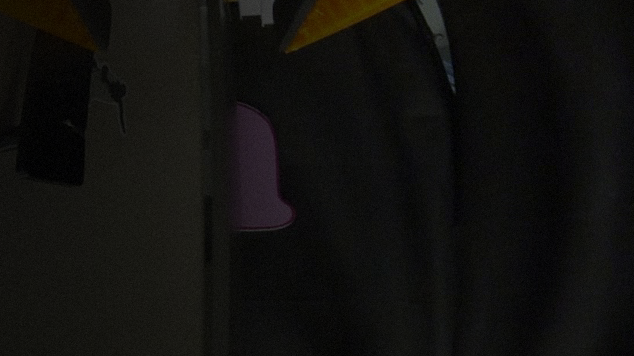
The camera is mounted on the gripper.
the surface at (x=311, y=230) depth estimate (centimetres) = 68.9
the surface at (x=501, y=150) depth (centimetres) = 54.5
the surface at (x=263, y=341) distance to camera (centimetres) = 62.6
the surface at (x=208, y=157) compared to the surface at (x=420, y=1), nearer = surface at (x=208, y=157)
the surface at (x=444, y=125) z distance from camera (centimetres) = 68.5
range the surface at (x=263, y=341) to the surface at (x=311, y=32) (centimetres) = 64.6
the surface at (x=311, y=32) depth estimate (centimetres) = 13.0
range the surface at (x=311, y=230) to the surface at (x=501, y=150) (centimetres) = 38.0
